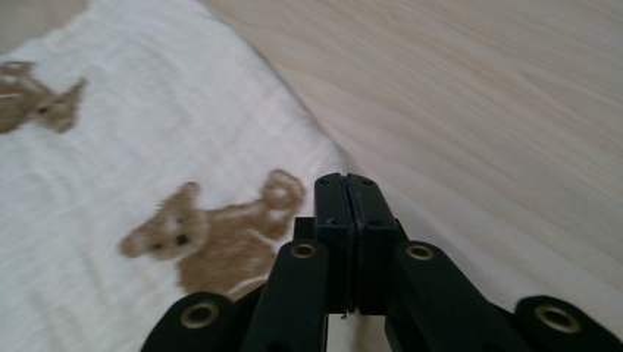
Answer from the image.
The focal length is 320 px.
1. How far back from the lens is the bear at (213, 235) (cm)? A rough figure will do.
14 cm
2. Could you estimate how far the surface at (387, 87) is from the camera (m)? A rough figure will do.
0.17 m
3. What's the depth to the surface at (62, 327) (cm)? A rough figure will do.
13 cm
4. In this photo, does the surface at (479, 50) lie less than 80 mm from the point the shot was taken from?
No
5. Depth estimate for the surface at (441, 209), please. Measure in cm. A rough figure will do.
13 cm
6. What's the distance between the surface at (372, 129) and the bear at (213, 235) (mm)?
88 mm
